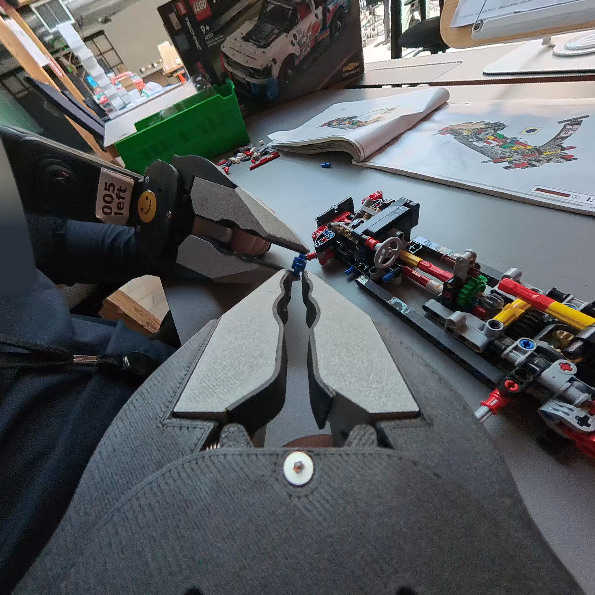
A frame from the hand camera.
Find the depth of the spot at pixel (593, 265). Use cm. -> Roughly 16.6 cm
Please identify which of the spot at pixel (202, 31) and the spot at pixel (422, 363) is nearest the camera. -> The spot at pixel (422, 363)
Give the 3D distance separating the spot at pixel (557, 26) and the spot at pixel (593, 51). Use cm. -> Roughly 16.5 cm
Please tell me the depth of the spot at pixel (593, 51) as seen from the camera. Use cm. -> Roughly 34.3 cm
